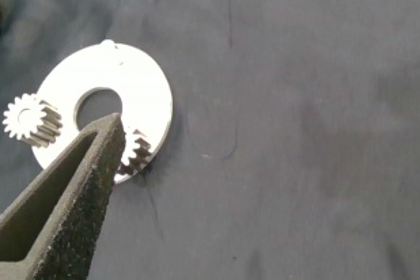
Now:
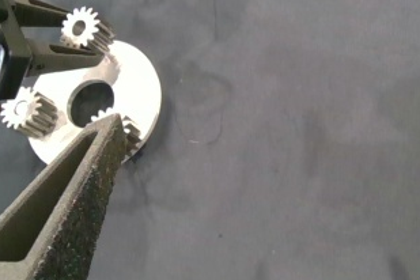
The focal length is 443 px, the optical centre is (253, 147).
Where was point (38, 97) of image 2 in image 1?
[43, 105]
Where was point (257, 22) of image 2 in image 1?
[275, 28]
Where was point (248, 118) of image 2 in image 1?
[264, 133]
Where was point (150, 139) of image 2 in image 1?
[160, 152]
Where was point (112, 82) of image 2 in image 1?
[120, 90]
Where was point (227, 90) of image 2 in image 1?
[242, 101]
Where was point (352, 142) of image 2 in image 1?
[375, 161]
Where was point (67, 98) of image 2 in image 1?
[72, 106]
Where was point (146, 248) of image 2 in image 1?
[155, 267]
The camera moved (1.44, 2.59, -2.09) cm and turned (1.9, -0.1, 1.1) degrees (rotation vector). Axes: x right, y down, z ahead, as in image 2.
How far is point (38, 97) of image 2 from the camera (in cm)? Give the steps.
Same point in image 1: (43, 105)
Lens distortion: small
Corrected for the turn = (43, 105) rotated by (-1.9, 0.1, -1.1) degrees = (44, 124)
Shift in y = 124 − 97 = 27 px
Pixels from centre = 124 − 147 = -23 px
Depth = (focal length × move down − pixels from centre × move ahead) ÷ shift = (443 × 2.59 − (-23) × (-2.09)) ÷ 27 = (1147.37 − 48.07) ÷ 27 = 1099.3 ÷ 27 = 40.7 cm
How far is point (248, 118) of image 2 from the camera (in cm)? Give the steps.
Same point in image 1: (264, 133)
Lens distortion: small
Corrected for the turn = (264, 133) rotated by (-1.9, 0.1, -1.1) degrees = (265, 147)
Shift in y = 147 − 118 = 29 px
Pixels from centre = 147 − 147 = 0 px
Depth = (focal length × move down − pixels from centre × move ahead) ÷ shift = (443 × 2.59 − 0 × (-2.09)) ÷ 29 = (1147.37 − 0) ÷ 29 = 1147.37 ÷ 29 = 39.6 cm
